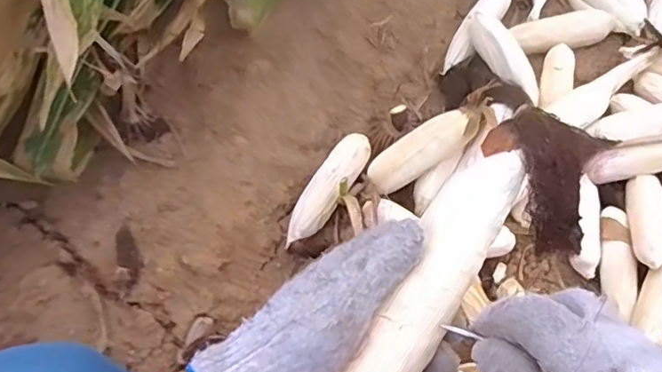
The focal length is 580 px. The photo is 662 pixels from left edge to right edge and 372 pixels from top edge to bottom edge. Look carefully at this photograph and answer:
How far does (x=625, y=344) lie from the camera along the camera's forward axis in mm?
257

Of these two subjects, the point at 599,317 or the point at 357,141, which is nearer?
the point at 599,317

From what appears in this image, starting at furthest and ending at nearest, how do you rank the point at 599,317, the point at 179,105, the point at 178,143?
the point at 179,105 → the point at 178,143 → the point at 599,317

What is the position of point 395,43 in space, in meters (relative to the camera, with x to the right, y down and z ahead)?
(0.117, -0.251, 1.025)

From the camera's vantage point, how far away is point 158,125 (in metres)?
1.000

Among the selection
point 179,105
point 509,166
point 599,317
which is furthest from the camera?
point 179,105

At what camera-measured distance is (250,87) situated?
3.230ft

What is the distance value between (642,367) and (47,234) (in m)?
0.883

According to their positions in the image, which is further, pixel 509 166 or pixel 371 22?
pixel 371 22

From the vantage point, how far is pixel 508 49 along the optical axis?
3.107 ft

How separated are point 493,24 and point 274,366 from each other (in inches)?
31.99

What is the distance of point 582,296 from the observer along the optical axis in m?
0.295

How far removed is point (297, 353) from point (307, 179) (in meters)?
0.628

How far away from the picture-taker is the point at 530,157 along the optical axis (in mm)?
357

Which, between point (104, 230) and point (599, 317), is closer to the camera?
point (599, 317)

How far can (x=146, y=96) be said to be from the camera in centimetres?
101.9

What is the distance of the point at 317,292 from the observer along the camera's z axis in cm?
31.5

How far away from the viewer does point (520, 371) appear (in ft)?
0.931

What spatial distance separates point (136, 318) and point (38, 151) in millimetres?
284

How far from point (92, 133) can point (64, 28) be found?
266 millimetres

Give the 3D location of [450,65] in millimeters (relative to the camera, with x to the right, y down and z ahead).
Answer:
(211, -211, 1006)

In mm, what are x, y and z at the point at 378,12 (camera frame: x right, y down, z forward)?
(86, -301, 1024)

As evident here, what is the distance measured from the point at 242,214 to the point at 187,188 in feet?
0.292
